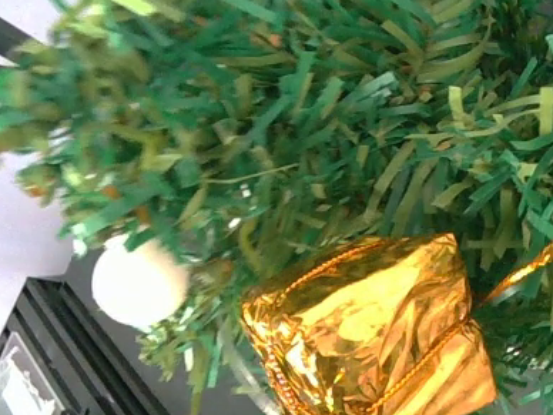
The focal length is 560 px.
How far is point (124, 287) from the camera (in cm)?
9.0
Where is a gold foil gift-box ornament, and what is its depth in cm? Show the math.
Pixel: (367, 341)
Endpoints: (273, 387), (472, 304)
Apparent size = √((472 - 273)² + (387 - 304)²) = 216 px
Actual size ≈ 3.7 cm
Depth = focal length × actual size / apparent size = 560 × 3.7 / 216 = 9.6 cm
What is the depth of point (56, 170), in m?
0.083
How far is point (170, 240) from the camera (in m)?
0.088
